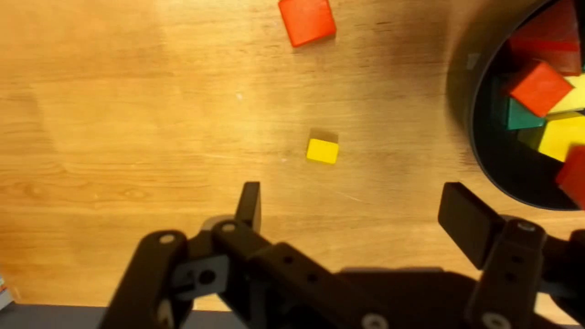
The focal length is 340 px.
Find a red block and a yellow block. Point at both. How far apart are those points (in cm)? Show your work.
Red block: at (539, 87), depth ≈ 23.9 cm
Yellow block: at (551, 138), depth ≈ 26.7 cm
Gap across the image ≈ 4.5 cm
Depth gap = 26.7 − 23.9 = 2.8 cm
Distance = √(gap across the image² + depth gap²) = √(4.5² + 2.8²) = 5.3 cm
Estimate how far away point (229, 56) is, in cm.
30.6
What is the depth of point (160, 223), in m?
0.391
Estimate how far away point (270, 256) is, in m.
0.091
